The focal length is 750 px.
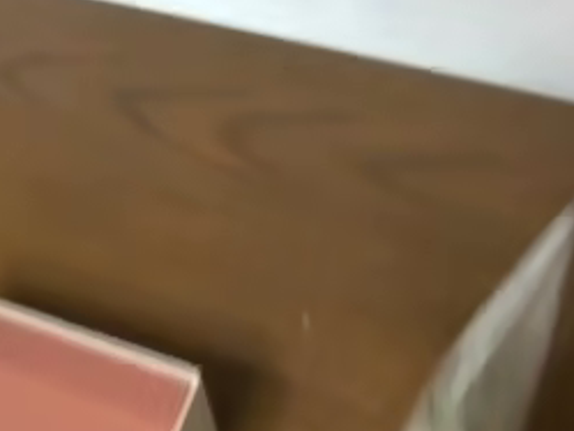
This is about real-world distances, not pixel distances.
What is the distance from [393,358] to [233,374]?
0.09 meters

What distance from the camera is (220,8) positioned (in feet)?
1.98

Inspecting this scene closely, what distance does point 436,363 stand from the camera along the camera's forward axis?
44.0 centimetres

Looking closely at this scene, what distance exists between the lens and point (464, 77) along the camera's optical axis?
1.873 ft

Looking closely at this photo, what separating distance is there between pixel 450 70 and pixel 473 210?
123 millimetres

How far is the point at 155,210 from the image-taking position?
0.51m

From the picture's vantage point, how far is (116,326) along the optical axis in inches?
18.05

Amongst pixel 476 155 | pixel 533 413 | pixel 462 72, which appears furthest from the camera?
pixel 462 72

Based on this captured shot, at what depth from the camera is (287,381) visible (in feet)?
1.43

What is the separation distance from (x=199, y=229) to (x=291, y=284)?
7.6 cm

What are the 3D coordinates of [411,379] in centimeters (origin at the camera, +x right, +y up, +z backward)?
(7.0, -9.4, -43.4)

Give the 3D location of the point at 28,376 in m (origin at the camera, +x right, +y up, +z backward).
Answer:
(-0.154, -0.096, -0.428)

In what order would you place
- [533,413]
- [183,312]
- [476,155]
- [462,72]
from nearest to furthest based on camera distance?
[533,413] < [183,312] < [476,155] < [462,72]

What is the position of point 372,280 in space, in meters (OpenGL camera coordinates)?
(0.052, -0.041, -0.474)

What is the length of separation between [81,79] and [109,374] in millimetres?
300

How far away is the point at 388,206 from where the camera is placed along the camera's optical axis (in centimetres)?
50.6

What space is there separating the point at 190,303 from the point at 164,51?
9.24 inches

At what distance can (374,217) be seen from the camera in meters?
0.50

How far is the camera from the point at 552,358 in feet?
1.44

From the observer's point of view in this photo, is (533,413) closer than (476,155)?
Yes

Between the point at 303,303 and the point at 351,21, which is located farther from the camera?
the point at 351,21

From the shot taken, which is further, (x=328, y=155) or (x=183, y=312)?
(x=328, y=155)

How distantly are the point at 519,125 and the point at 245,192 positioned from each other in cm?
19.6
